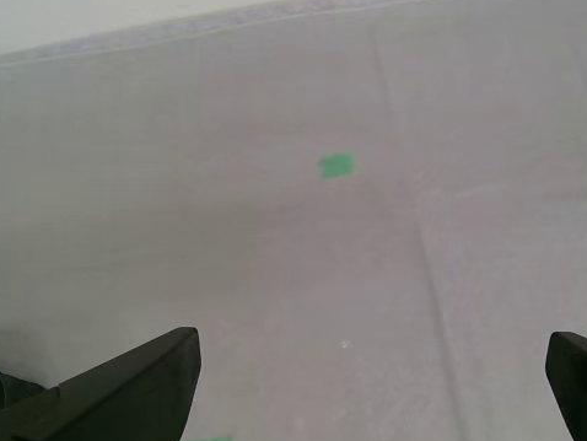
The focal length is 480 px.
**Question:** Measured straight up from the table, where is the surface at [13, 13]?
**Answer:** 4.2 cm

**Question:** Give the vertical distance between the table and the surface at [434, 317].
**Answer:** 0.0 cm

